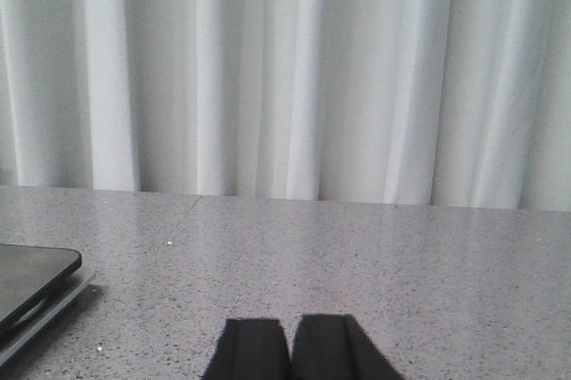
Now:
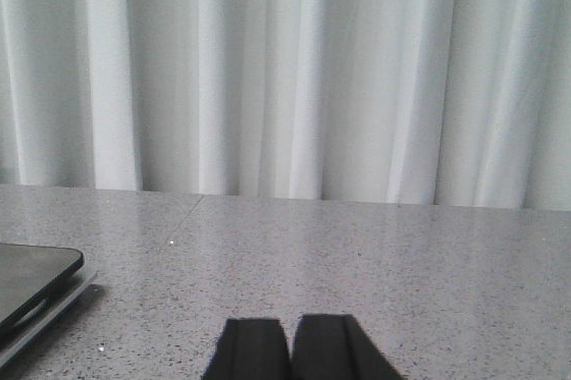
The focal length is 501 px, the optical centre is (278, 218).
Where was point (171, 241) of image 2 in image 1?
[169, 242]
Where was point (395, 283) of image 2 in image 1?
[391, 283]
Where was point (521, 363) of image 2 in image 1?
[516, 362]
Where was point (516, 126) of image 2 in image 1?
[512, 127]
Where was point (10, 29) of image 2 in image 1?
[8, 30]
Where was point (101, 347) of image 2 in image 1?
[99, 347]
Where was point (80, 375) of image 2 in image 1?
[78, 374]
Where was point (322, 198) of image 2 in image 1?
[319, 198]
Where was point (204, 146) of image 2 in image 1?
[202, 146]
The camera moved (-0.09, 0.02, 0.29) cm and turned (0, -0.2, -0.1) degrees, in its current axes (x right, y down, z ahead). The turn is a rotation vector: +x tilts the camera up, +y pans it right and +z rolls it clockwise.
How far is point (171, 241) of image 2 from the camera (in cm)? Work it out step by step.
Match in image 1: (169, 242)
Lens distortion: small
Without the rotation = (169, 242) rotated by (0, 0.2, 0.1) degrees = (171, 242)
Parallax in y = 242 − 241 = 1 px, too small to triangulate
Depth ≈ 52.5 cm
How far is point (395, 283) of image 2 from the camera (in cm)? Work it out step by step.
Match in image 1: (391, 283)
Lens distortion: small
Without the rotation = (391, 283) rotated by (0, 0.2, 0.1) degrees = (393, 283)
Parallax in x = 393 − 395 = -2 px, too small to triangulate
Depth ≈ 44.7 cm
